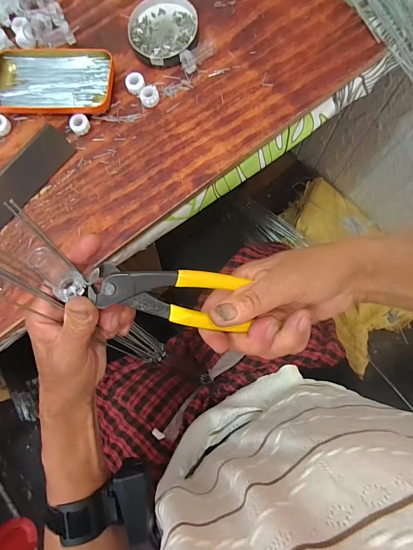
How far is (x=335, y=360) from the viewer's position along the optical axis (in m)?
0.487

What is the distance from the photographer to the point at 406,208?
87.3 centimetres

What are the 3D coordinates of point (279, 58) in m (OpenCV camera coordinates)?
(0.085, -0.252, 0.408)

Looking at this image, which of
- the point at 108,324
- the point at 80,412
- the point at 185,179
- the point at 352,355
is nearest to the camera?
the point at 108,324

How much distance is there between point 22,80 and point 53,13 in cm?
9.0

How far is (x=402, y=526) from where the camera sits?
6.53 inches

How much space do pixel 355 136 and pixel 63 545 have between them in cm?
95.1

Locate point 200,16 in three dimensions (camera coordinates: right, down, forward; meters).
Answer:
(-0.007, -0.312, 0.423)

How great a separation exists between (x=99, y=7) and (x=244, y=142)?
259 mm

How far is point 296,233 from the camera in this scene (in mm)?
1027

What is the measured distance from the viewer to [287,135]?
41.7 cm

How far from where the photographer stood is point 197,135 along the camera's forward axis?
15.72 inches

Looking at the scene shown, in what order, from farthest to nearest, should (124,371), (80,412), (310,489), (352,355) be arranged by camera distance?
(352,355) → (124,371) → (80,412) → (310,489)

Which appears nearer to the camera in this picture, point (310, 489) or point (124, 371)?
point (310, 489)

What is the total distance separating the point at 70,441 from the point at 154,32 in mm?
459

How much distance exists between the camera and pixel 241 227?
3.352 ft

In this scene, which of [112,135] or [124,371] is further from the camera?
[124,371]

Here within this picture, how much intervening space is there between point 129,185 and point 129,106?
0.320 ft

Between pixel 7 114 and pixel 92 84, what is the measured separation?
109 millimetres

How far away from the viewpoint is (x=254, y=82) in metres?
0.404

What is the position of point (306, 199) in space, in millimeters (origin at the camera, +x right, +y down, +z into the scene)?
(306, -230, 1064)

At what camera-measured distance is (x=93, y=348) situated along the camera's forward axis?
12.07 inches

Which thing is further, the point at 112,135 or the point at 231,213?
the point at 231,213
